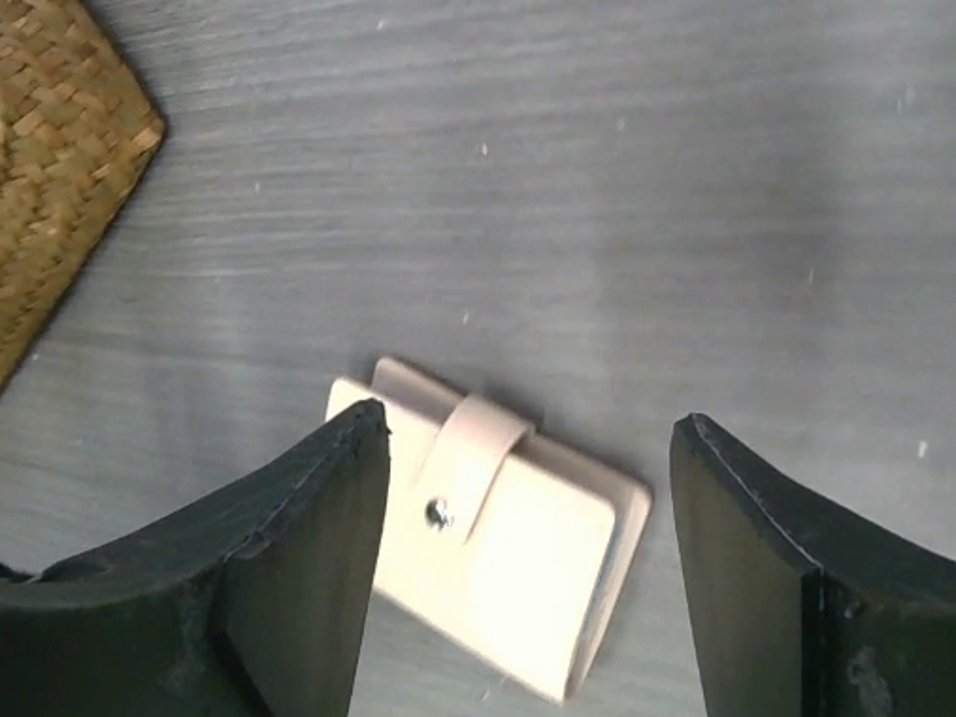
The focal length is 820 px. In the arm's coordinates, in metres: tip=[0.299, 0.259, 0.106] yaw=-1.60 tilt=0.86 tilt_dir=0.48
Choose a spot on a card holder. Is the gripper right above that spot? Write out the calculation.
Card holder: at (513, 517)
Where the gripper would land: (694, 351)
Offset right in the image ≈ -0.047 m
Offset up in the image ≈ -0.050 m
Image right, in the arm's axes = (cos(yaw), sin(yaw)) = (cos(-1.60), sin(-1.60)) = (-0.029, -1.000)
Image up, in the arm's axes = (-sin(yaw), cos(yaw)) = (1.000, -0.029)
Move = offset right × image right + offset up × image up = -0.047 × (-0.029, -1.000) + (-0.050) × (1.000, -0.029) = (-0.049, 0.048) m
Target = tip + move = (0.299, 0.259) + (-0.049, 0.048) = (0.250, 0.307) m
Distance to move = √((-0.049)² + 0.048²) = 0.069 m
Lined up (within 0.02 m)? 0.069 ≥ 0.02, so no
